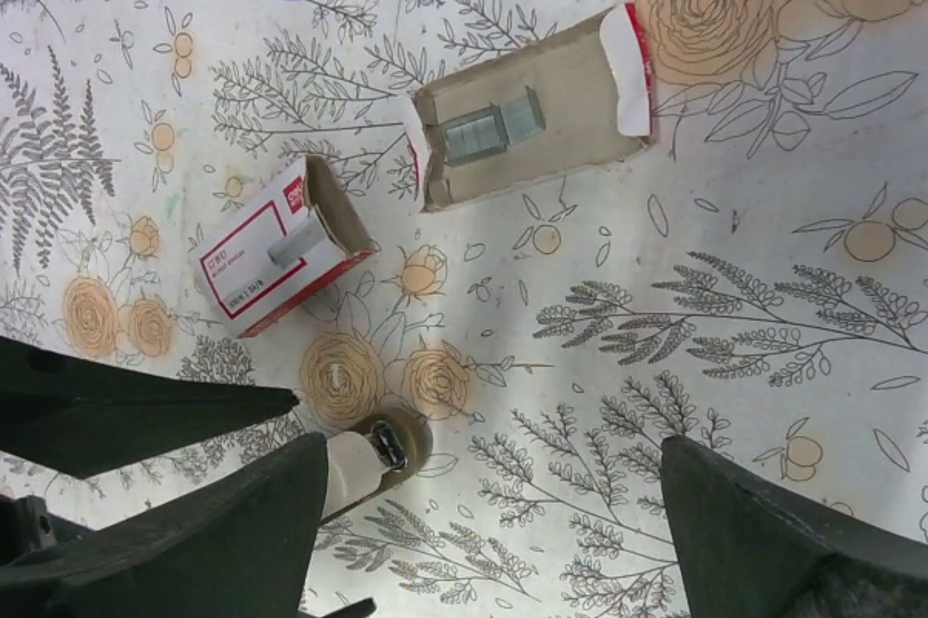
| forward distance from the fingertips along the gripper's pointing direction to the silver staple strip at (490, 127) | 4.0 inches |
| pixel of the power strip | Not visible |
